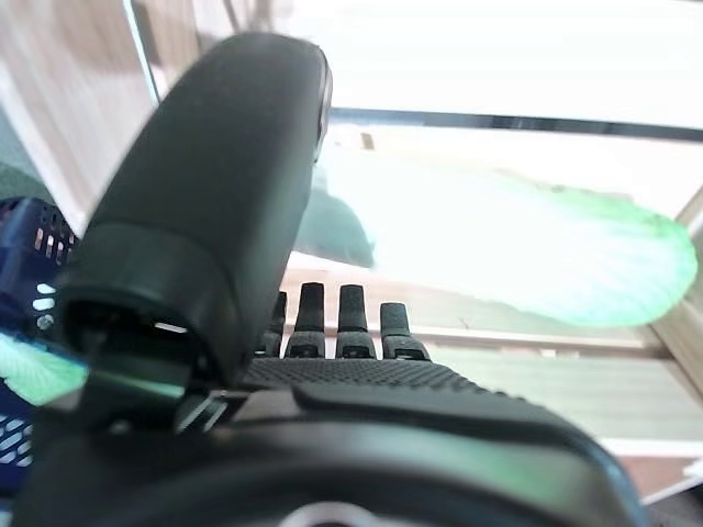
- pixel (538,172) distance from viewpoint: 22.8 cm.
- pixel (637,197) observed depth: 23.6 cm.
- pixel (656,289)–pixel (664,248) distance: 2.6 cm.
- pixel (648,257) range from camera: 20.1 cm.
- depth to pixel (307,272): 28.0 cm.
- est. distance pixel (637,197) to pixel (538,172): 8.1 cm.
